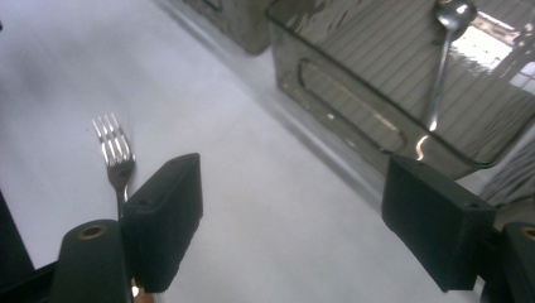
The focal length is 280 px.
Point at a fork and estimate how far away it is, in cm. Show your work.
Position in the image: (119, 158)
Opposite edges: (107, 167), (134, 160)
Span in pixels = sqrt((134 - 107)^2 + (167 - 160)^2) = 28 px
Real span ≈ 2.3 cm
Depth = focal length * real span / span in pixels = 280 * 2.3 / 28 = 23.0 cm
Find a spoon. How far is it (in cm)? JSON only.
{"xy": [457, 18], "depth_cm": 25.0}
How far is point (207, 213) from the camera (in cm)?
20.6
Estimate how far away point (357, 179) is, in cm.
20.5
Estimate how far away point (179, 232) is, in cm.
7.8
